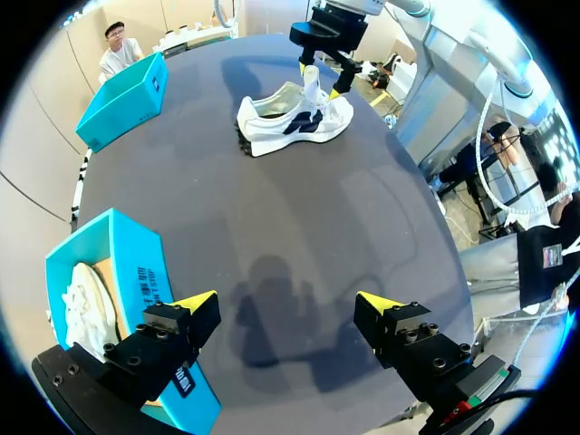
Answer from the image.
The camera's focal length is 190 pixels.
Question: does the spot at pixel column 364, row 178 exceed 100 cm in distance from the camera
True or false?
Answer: false

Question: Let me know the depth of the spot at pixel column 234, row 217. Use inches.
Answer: 14 in

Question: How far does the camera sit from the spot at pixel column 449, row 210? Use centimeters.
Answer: 132 cm

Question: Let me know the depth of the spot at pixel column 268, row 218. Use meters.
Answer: 0.35 m

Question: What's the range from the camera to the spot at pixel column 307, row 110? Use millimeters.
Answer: 336 mm

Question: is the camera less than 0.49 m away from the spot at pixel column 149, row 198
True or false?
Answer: true

